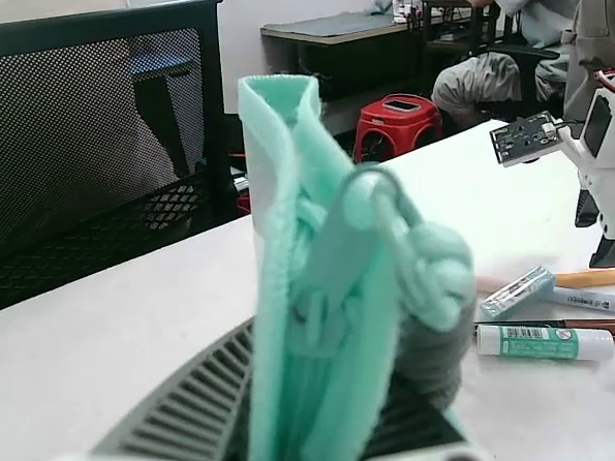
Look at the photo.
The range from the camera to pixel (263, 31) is 82.7 in.
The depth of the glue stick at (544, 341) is 11.4 in.
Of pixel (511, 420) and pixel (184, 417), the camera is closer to pixel (184, 417).
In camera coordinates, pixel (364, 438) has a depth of 3.4 in.
